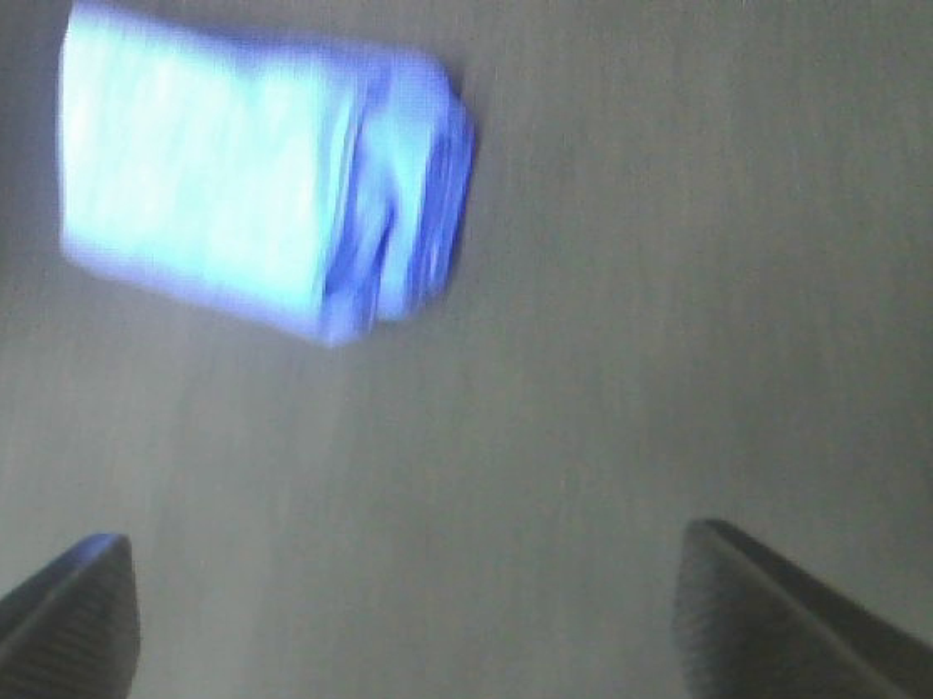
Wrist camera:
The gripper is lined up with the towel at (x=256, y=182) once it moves 54 mm left and 22 mm up.
